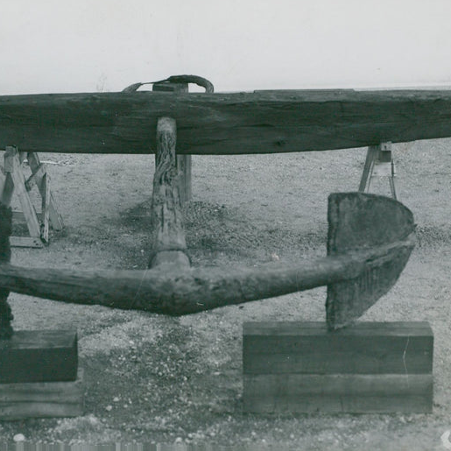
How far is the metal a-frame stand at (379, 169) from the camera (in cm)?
521.5
